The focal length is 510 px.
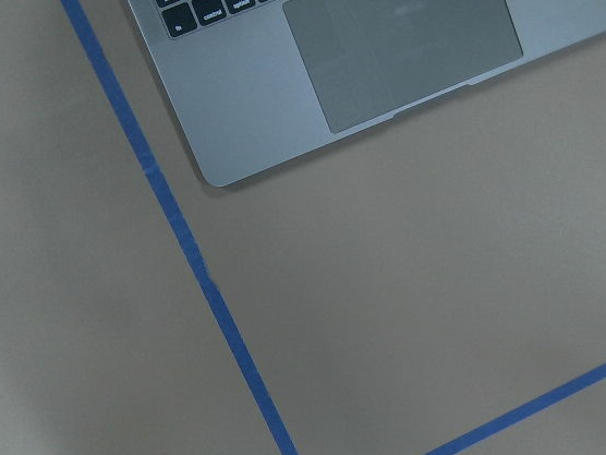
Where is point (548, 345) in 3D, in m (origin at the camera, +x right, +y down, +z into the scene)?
(0.174, 0.083, 0.356)

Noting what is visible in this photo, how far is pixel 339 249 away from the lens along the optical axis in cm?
33.5

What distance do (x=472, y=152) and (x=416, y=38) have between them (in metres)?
0.082

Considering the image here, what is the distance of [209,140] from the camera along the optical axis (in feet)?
1.037

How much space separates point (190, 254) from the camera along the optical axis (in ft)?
1.067

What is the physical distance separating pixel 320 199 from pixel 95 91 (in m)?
0.155

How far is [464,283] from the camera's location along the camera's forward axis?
0.346 meters

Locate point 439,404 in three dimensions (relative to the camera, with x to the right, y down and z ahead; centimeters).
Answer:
(9.5, 12.3, 35.0)

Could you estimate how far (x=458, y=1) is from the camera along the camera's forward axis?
12.73 inches

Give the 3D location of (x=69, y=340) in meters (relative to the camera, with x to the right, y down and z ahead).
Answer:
(-0.149, 0.072, 0.322)

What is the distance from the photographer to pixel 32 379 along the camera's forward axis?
32.2 centimetres

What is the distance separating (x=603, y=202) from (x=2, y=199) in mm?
396

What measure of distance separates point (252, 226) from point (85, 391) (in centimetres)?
15.1

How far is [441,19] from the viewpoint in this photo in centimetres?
32.4

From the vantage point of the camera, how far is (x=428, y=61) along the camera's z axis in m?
0.326

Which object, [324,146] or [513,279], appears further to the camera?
[513,279]

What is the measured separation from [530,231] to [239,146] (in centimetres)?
20.6

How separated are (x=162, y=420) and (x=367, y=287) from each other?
161 millimetres

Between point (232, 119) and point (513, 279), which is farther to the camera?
point (513, 279)

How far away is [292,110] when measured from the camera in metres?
0.320

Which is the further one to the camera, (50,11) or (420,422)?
(420,422)
